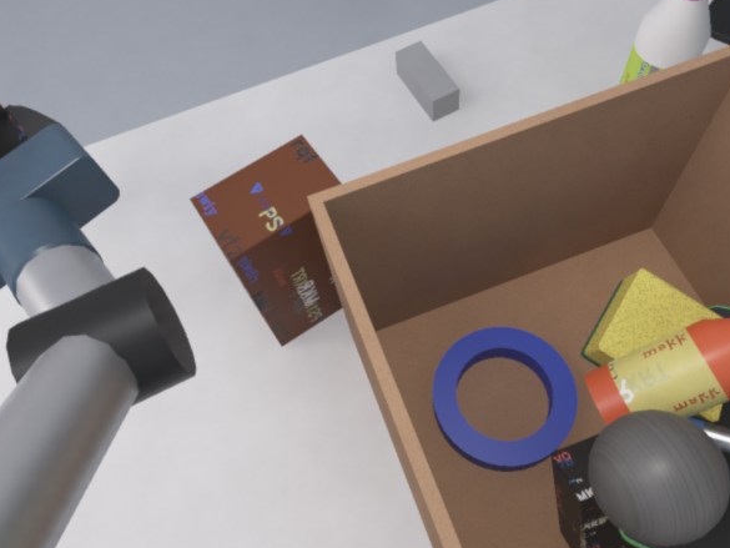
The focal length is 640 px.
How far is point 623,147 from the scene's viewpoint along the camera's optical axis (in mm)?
449

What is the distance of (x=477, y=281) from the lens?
1.826 ft

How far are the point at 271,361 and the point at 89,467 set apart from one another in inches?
11.58

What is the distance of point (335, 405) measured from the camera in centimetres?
54.9

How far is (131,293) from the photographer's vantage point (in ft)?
1.079

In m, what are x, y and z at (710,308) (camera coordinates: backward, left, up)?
(-0.417, -0.224, -0.023)

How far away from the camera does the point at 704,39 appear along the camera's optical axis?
523 mm

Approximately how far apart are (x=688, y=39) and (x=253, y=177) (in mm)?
366

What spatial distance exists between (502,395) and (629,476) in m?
0.226

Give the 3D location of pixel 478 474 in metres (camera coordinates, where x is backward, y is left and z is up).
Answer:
(-0.508, -0.090, -0.158)

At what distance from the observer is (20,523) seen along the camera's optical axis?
0.238m

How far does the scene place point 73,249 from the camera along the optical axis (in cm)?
38.1

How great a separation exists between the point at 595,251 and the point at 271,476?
347 millimetres

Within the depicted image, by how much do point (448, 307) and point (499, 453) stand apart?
139mm

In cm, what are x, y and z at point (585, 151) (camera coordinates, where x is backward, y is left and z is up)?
(-43.5, -15.0, 8.3)

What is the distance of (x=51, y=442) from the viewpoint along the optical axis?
0.876 ft

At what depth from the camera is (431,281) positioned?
0.524m
